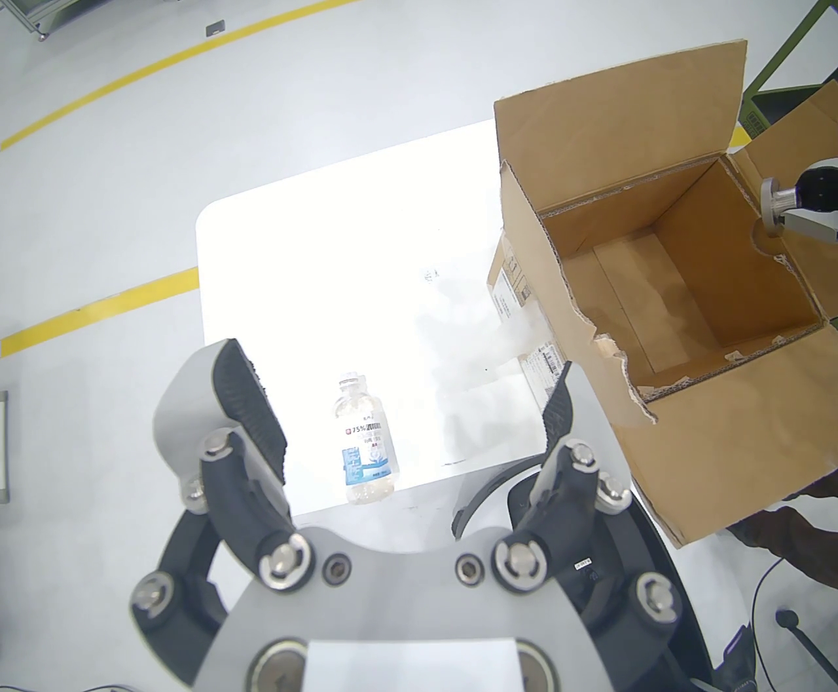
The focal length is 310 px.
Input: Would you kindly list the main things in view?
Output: In view are a white table, a labelled bottle, a cardboard box, a robotic gripper and a floor with yellow lines.
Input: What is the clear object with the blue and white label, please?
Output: It is a bottle.
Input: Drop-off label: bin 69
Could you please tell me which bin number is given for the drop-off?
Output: The drop-off is bin 69.
Input: Check the length of the bottle located at (365, 444). Report lengths in centimetres. Roughly is fine. Just the number.
Output: 18
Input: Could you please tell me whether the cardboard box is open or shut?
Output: The cardboard box is open.
Input: Would you mind estimating how wide the bottle located at (365, 444) is? Report lengths in centimetres. Roughly is fine. Just the number.
Output: 8
